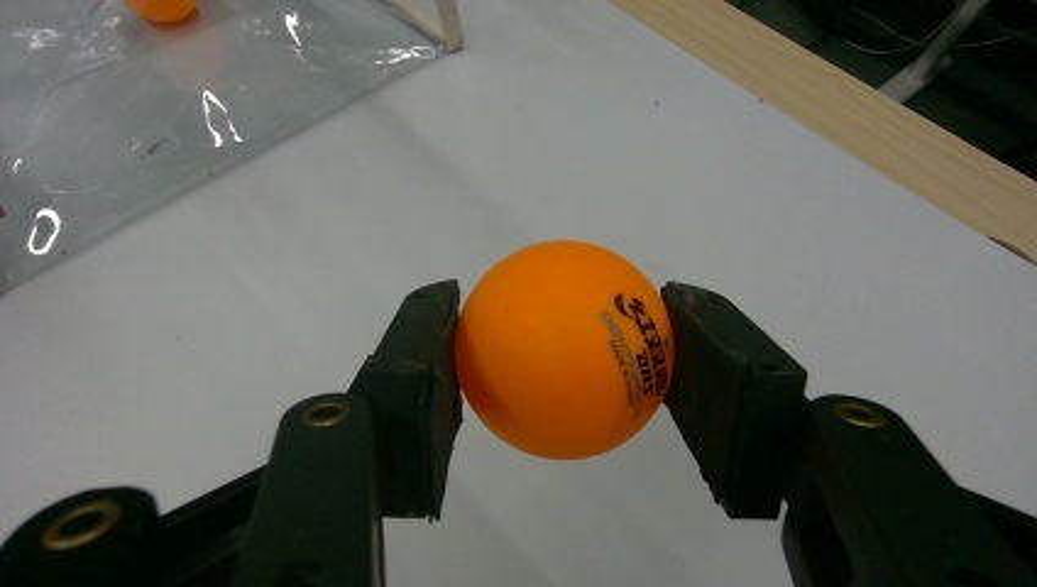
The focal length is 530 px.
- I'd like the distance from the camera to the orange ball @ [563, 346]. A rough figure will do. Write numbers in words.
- Seventy-eight millimetres
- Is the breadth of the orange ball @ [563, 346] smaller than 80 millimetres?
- Yes
